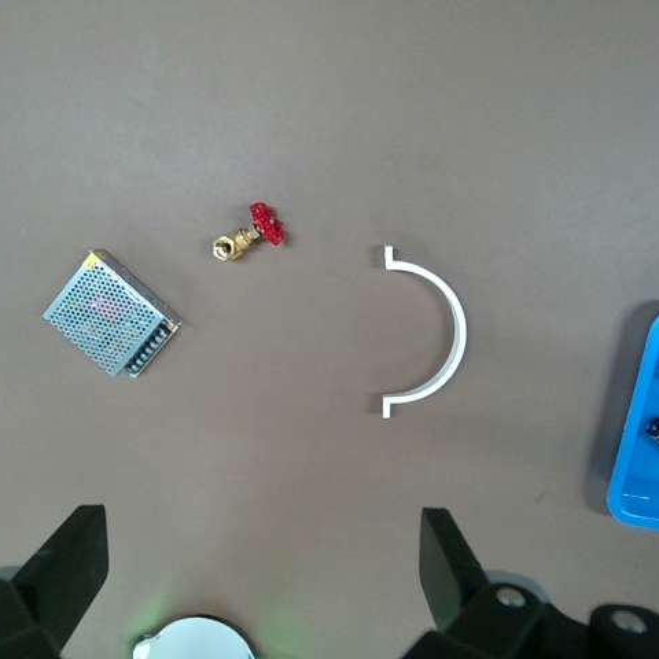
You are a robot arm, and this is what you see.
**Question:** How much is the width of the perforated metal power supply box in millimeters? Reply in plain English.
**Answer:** I'd estimate 126 millimetres.

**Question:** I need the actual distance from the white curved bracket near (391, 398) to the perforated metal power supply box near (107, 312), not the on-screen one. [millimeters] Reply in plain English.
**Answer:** ~343 millimetres

